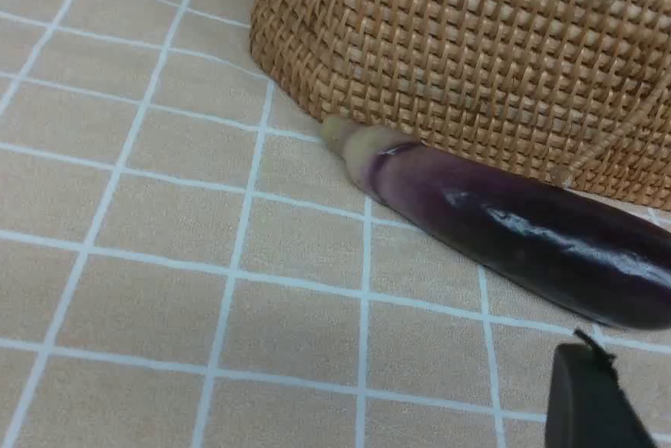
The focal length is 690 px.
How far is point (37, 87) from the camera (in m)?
0.272
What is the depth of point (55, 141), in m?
0.256
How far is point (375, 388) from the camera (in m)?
0.227
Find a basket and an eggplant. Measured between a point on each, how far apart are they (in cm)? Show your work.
Basket: pixel (512, 48), depth ≈ 27.4 cm
Eggplant: pixel (536, 241), depth ≈ 25.4 cm
Difference across the image ≈ 7.6 cm
Depth difference = 27.4 - 25.4 = 2.0 cm
Total distance = √(difference across the image² + depth difference²) = √(7.6² + 2.0²) = 7.9 cm
